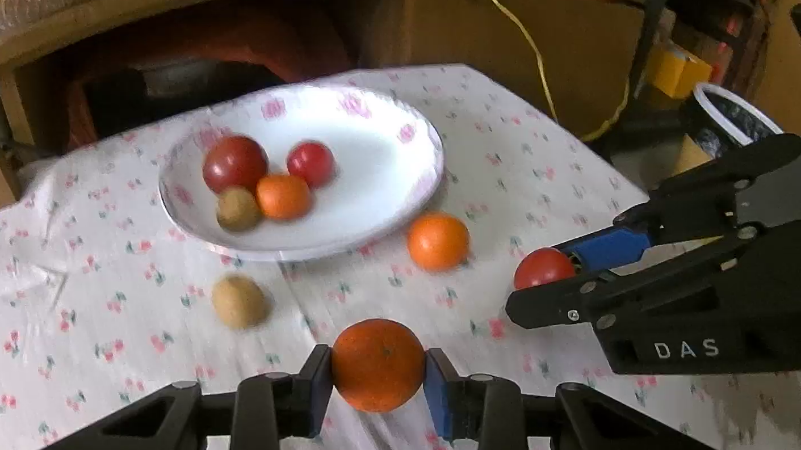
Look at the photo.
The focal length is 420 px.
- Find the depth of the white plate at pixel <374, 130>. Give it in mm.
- 307 mm
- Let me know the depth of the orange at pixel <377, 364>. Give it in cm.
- 13.9 cm
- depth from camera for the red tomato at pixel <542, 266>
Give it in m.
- 0.177 m
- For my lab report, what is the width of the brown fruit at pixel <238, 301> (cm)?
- 2.6 cm
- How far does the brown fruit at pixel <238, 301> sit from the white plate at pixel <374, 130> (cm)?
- 17.3 cm
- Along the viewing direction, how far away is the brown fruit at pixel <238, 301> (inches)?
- 7.8 in
